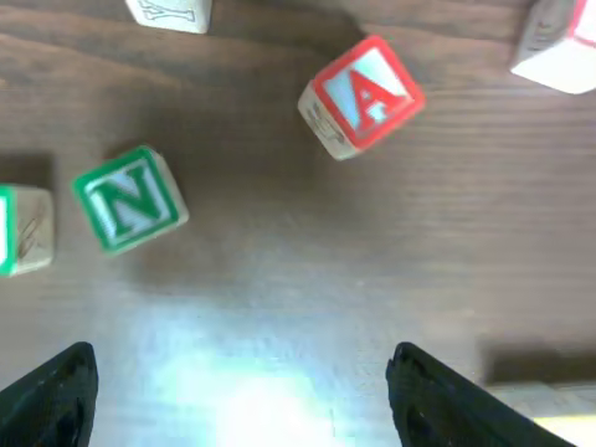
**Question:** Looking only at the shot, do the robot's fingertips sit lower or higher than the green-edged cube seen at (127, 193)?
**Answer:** In the shot, the robot's fingertips appear lower than the green-edged cube seen at (127, 193).

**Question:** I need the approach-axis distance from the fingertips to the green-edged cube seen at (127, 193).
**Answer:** The green-edged cube seen at (127, 193) is 57 mm ahead.

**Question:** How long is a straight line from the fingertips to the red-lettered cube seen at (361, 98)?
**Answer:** Close to 97 mm.

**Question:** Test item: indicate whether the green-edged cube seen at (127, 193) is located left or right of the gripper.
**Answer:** Left, as far as I can tell.

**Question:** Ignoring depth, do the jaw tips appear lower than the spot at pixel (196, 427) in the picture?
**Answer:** No.

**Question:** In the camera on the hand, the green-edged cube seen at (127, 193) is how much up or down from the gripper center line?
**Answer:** Should be 21 mm up.

